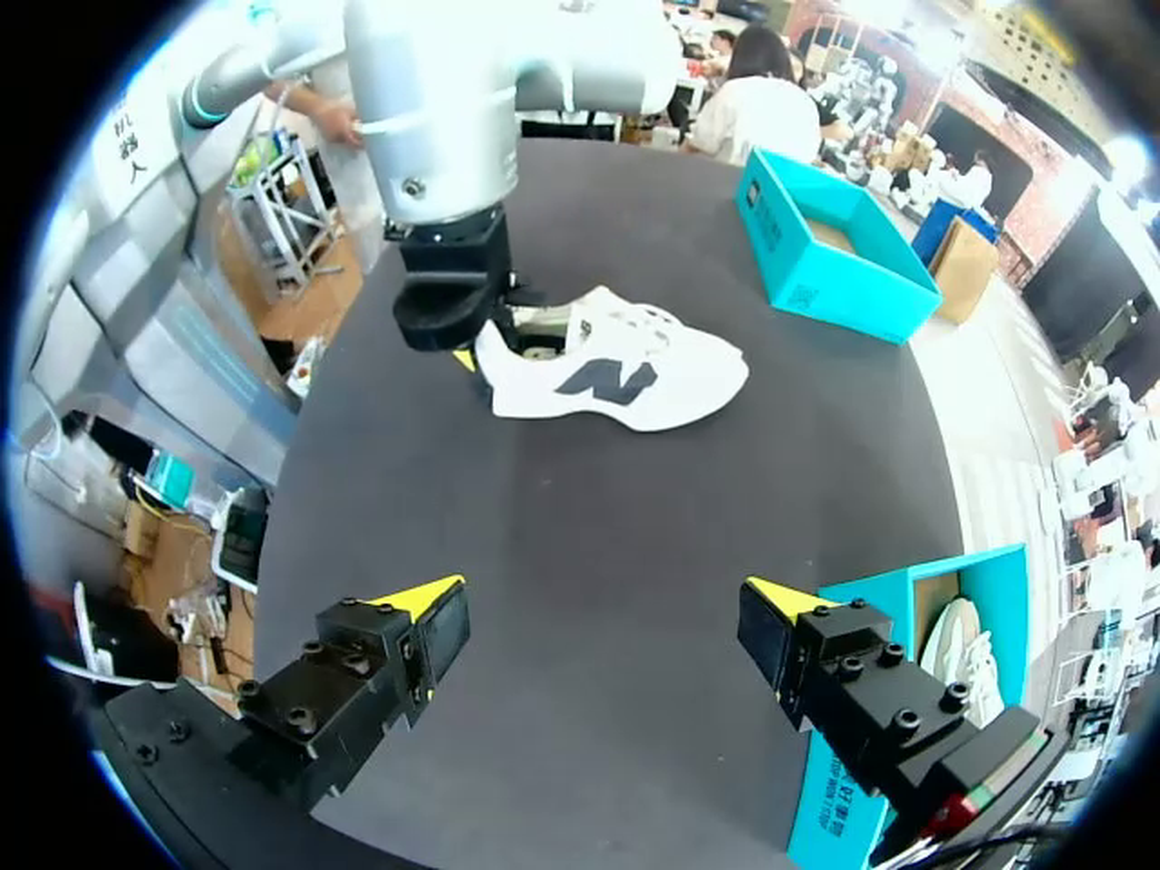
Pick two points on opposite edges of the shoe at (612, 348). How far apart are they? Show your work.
Real size ≈ 12.1 cm
Edge pixels: (606, 414), (617, 297)
Apparent size = √((617 - 606)² + (414 - 297)²) = 118 px
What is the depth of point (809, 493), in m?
0.401
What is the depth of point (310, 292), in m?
1.446
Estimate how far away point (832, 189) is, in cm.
58.8
